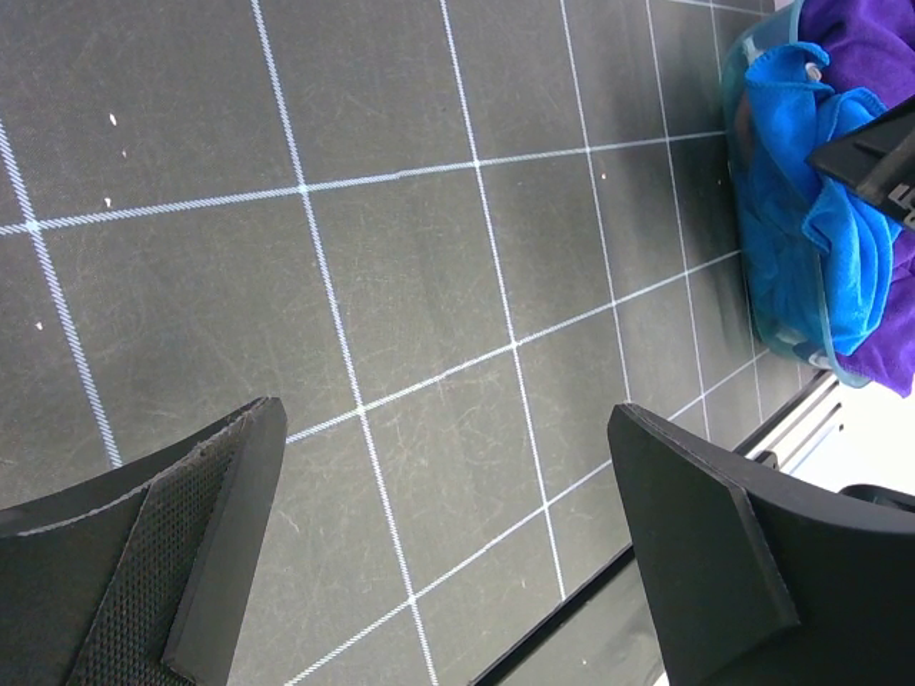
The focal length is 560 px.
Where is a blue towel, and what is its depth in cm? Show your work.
Location: (792, 207)
Edges: (796, 43), (836, 350)
Apparent span = √((836 − 796)² + (350 − 43)²) = 310 px
True span ≈ 25.0 cm
Depth = focal length × true span / apparent span = 560 × 25.0 / 310 = 45.2 cm
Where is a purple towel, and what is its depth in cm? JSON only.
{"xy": [865, 35], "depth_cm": 44.4}
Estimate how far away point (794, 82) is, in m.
0.406
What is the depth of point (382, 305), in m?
0.284
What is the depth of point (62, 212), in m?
0.200
